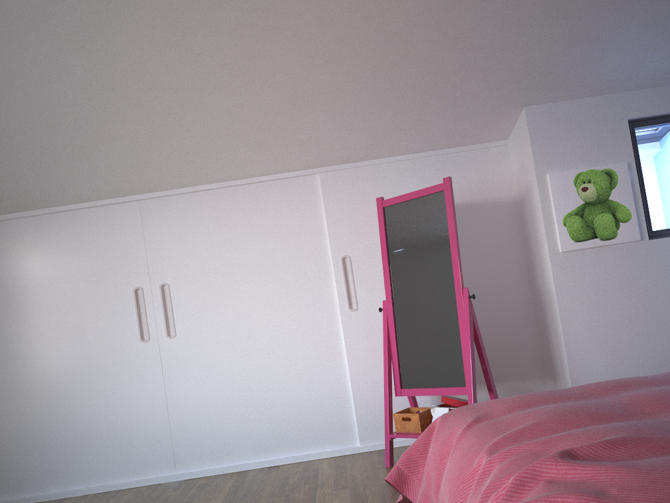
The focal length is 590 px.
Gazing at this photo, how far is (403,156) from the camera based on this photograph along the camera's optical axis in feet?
12.1

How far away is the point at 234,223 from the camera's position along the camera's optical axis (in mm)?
3662

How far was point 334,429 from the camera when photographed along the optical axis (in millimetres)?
3537

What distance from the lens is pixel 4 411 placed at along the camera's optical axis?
140 inches

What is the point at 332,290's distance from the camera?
143 inches

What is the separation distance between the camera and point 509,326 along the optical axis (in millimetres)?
3583

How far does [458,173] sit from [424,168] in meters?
0.21

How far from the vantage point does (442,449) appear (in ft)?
6.56

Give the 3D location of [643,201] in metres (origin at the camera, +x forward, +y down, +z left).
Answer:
(3.33, -0.28, -1.74)

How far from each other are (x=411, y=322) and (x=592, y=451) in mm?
1900

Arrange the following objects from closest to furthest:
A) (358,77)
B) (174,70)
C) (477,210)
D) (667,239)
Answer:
(174,70)
(358,77)
(667,239)
(477,210)

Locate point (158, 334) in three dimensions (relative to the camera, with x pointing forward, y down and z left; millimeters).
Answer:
(3593, 508, 1084)

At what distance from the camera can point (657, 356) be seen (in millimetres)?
3202

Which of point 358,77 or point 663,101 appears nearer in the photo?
point 358,77

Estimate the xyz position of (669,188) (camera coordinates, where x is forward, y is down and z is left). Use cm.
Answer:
(336, -35, -190)

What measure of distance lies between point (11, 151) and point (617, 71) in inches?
124

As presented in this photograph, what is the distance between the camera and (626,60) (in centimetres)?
305

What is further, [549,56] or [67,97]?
[549,56]

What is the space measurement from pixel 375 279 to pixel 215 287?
3.24 feet

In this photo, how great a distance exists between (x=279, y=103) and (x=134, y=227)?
1335mm

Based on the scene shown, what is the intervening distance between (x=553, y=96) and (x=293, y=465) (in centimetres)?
258

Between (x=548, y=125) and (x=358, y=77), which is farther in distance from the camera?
(x=548, y=125)

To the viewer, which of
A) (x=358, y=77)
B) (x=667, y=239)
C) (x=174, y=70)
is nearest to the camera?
(x=174, y=70)
